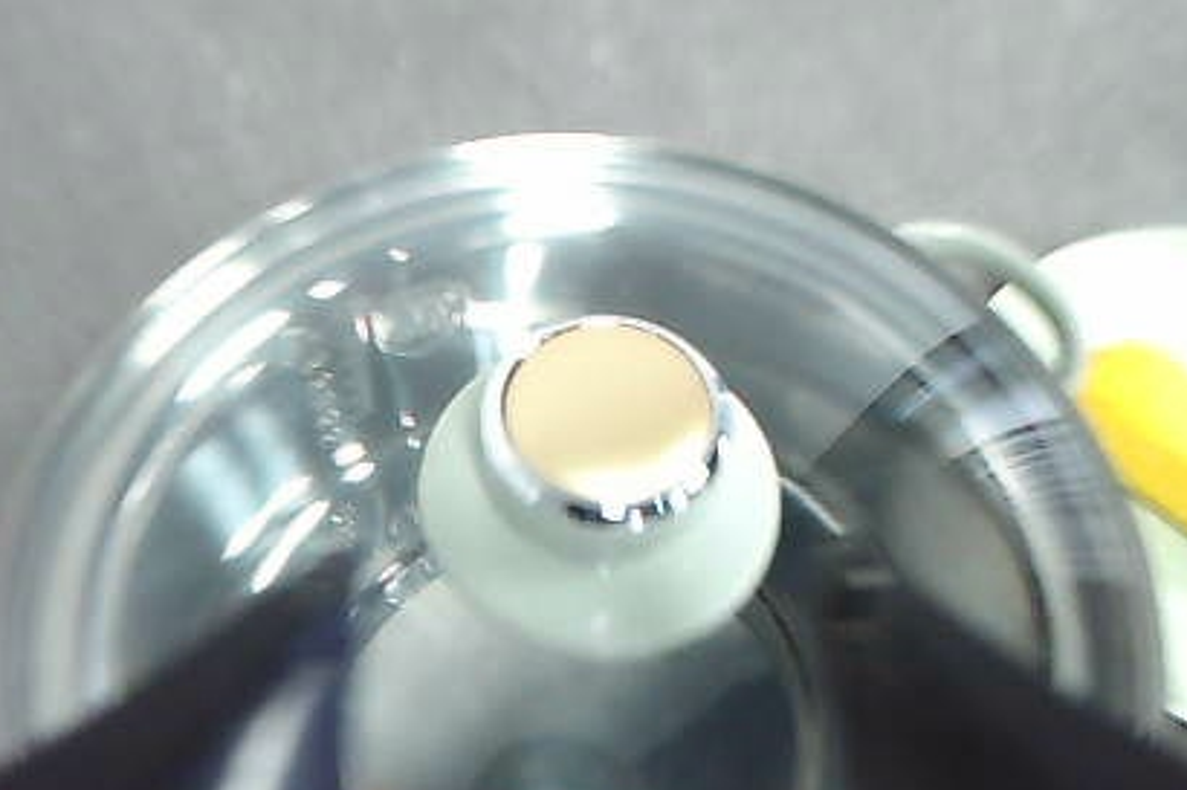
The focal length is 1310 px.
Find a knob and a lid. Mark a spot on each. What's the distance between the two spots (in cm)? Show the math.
Knob: pixel (609, 476), depth ≈ 23.2 cm
Lid: pixel (224, 432), depth ≈ 32.3 cm
Difference across the image ≈ 9.3 cm
Depth difference = 32.3 - 23.2 = 9.1 cm
Straight-line distance = sqrt(difference across the image^2 + depth difference^2) = sqrt(9.3^2 + 9.1^2) = 13.0 cm
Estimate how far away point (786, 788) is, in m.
0.30
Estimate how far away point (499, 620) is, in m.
0.25
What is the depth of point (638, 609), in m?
0.24
